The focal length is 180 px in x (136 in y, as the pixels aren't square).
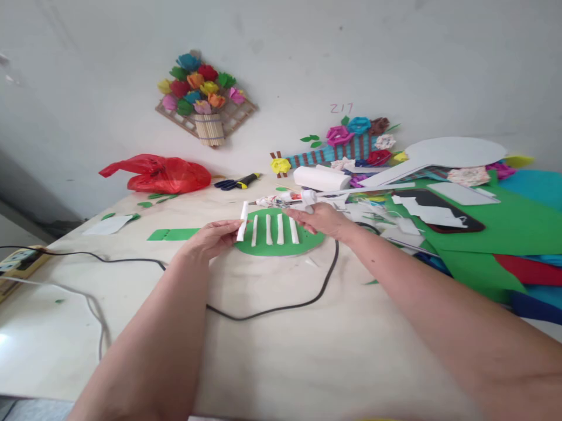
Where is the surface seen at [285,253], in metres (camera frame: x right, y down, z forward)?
(0.007, 0.104, 0.341)

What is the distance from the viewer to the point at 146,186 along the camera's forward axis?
1.810 feet

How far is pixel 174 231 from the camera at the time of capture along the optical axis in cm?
40.1

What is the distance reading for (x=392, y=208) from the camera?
424 mm

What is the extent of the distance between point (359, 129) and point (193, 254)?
2.044 ft

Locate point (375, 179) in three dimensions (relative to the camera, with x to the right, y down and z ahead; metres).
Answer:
(0.241, -0.107, 0.501)

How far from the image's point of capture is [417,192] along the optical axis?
0.458 metres

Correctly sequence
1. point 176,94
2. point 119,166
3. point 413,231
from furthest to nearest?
point 119,166, point 176,94, point 413,231

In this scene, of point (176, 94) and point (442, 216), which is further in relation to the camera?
point (176, 94)

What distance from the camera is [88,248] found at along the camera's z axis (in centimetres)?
36.2

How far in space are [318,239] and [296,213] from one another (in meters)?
0.118

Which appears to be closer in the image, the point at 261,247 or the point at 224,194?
the point at 261,247

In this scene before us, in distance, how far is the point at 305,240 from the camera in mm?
369

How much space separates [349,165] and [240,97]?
41.7 cm

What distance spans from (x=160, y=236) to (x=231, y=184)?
0.324 metres

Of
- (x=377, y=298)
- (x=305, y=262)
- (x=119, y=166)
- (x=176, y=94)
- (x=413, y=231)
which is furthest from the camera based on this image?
(x=119, y=166)

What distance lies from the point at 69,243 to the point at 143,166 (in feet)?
1.185

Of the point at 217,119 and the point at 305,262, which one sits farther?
the point at 217,119

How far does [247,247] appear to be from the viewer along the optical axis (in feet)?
1.148

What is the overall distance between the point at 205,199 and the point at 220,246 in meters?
0.279

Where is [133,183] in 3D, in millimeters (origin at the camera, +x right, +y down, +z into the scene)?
(-505, -123, 572)

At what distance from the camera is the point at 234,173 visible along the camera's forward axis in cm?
70.3

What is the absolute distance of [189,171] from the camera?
56.5 cm
